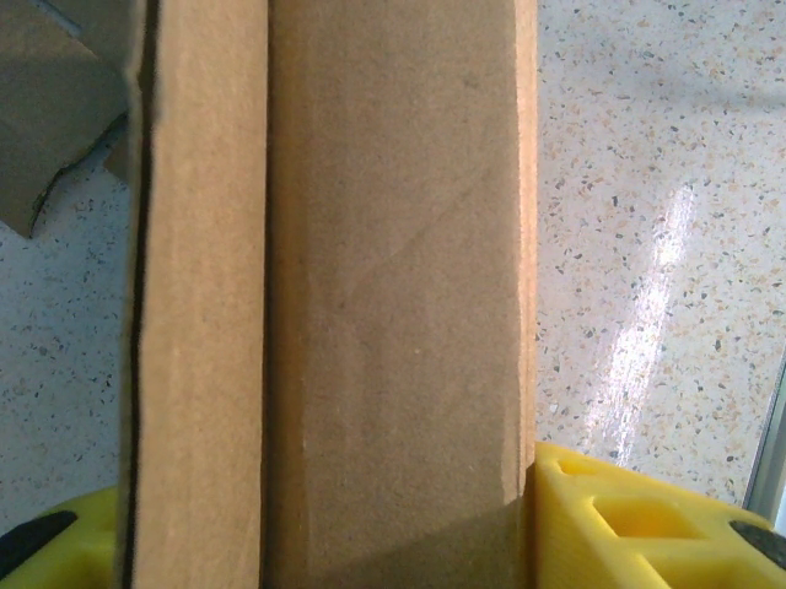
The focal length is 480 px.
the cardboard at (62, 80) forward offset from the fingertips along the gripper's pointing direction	7.8 inches.
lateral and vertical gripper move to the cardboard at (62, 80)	7.0 inches left / 2.4 inches up.
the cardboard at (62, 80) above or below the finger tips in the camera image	Above.
